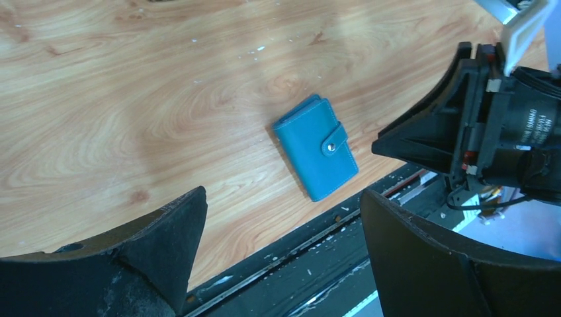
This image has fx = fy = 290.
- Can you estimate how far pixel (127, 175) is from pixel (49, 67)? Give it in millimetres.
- 108 millimetres.
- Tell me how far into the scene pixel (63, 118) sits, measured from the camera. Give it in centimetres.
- 24.3 centimetres.
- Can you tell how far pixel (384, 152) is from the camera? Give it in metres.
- 0.296 metres.
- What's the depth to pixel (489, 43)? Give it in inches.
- 18.9 inches.
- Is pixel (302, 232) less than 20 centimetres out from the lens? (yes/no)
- No.
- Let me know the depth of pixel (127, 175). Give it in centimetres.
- 26.8 centimetres.
